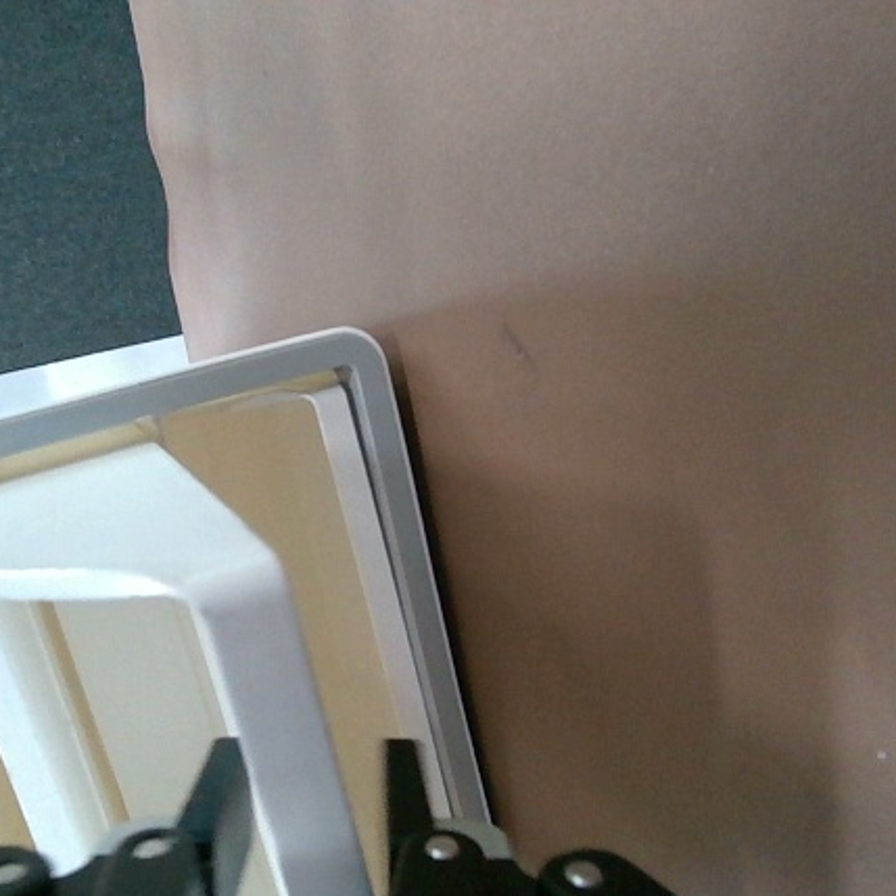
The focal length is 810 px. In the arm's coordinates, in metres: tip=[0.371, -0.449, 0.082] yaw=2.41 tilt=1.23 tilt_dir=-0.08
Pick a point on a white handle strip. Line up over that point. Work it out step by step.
White handle strip: pixel (251, 648)
Spot straight below the gripper: (659, 668)
Gap right in the picture: about -0.002 m
Gap up in the picture: about 0.053 m
Picture right, in the arm's axes = (cos(yaw), sin(yaw)) = (cos(2.41), sin(2.41)) = (-0.744, 0.668)
Picture up, in the arm's axes = (-sin(yaw), cos(yaw)) = (-0.668, -0.744)
Move = gap right * picture right + gap up * picture up = -0.002 * (-0.744, 0.668) + 0.053 * (-0.668, -0.744) = (-0.034, -0.041) m
New position = tip + move = (0.371, -0.449) + (-0.034, -0.041) = (0.337, -0.490) m
Length of the move = sqrt((-0.034)^2 + (-0.041)^2) = 0.053 m
Lined up before the move (within 0.02 m)? 0.053 >= 0.02, so no
